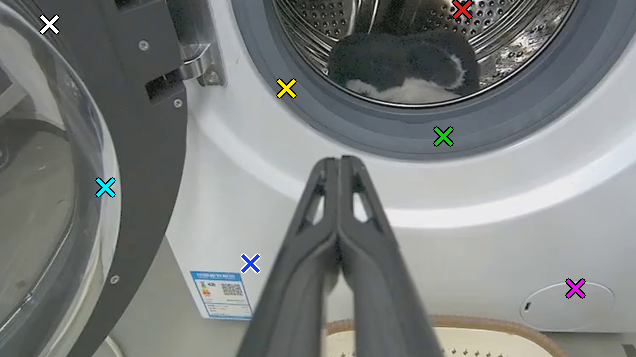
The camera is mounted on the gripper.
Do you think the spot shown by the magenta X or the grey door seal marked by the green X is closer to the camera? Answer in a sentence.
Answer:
Comparing the spot shown by the magenta X and the grey door seal marked by the green X, the smaller distance from the camera belongs to the grey door seal marked by the green X.
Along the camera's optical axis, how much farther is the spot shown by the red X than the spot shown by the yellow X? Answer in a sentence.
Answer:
How much farther the spot shown by the red X is than the spot shown by the yellow X from the camera: 24.5 centimetres.
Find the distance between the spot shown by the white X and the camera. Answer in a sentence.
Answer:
Relative to the camera, the spot shown by the white X sits at a depth of 24.9 centimetres.
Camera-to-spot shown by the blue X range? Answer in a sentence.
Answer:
The estimated depth of the spot shown by the blue X from the camera is 54.2 centimetres.
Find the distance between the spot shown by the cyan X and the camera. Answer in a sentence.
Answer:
From where the picture was taken, the spot shown by the cyan X is about 27.6 centimetres away.
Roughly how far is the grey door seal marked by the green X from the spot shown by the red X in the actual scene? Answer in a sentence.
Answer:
The estimated distance from the spot shown by the red X to the grey door seal marked by the green X is 33.6 centimetres.
